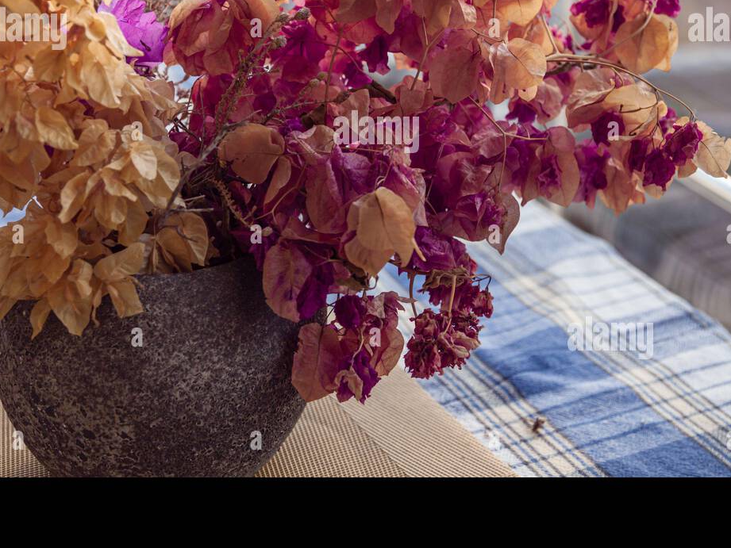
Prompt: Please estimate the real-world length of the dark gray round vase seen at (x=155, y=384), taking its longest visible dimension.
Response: 135 mm

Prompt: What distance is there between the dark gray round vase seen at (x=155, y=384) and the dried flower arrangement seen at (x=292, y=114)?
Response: 143 mm

